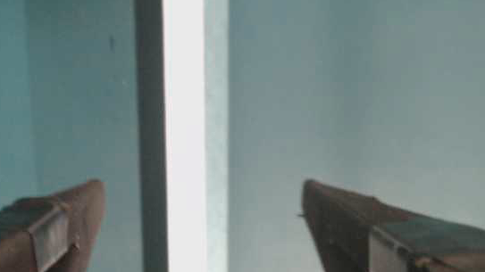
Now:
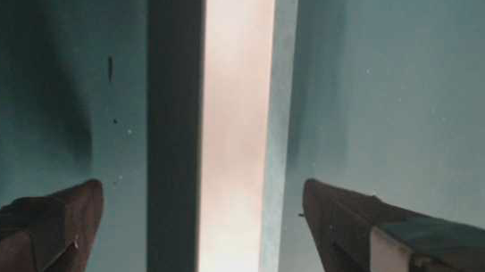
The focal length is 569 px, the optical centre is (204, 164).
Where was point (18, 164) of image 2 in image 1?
[53, 107]
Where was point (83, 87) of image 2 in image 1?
[94, 55]
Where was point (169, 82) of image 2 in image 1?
[148, 50]
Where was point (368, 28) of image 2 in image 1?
[271, 12]
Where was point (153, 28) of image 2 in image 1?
[136, 16]
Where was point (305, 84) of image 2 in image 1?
[235, 48]
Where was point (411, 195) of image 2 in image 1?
[309, 120]
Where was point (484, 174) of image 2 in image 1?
[356, 103]
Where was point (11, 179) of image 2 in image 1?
[49, 117]
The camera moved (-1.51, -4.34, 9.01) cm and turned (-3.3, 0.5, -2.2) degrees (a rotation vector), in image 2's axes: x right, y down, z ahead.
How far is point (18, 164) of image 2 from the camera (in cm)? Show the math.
In image 1: (53, 107)
Lens distortion: small
Corrected for the turn = (53, 107) rotated by (3.3, -0.5, 2.2) degrees = (49, 68)
Shift in y = 68 - 164 = -96 px
Pixels from centre = 68 - 164 = -96 px
Depth = (focal length * move down - pixels from centre * move ahead) / shift = (569 * (-4.34) - (-96) * 9.01) / (-96) = (-2469.46 - (-864.96)) / (-96) = -1604.5 / (-96) = 16.7 cm
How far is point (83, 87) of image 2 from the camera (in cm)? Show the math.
In image 1: (94, 55)
Lens distortion: small
Corrected for the turn = (94, 55) rotated by (3.3, -0.5, 2.2) degrees = (92, 16)
Shift in y = 16 - 87 = -71 px
Pixels from centre = 16 - 164 = -148 px
Depth = (focal length * move down - pixels from centre * move ahead) / shift = (569 * (-4.34) - (-148) * 9.01) / (-71) = (-2469.46 - (-1333.48)) / (-71) = -1135.98 / (-71) = 16.0 cm
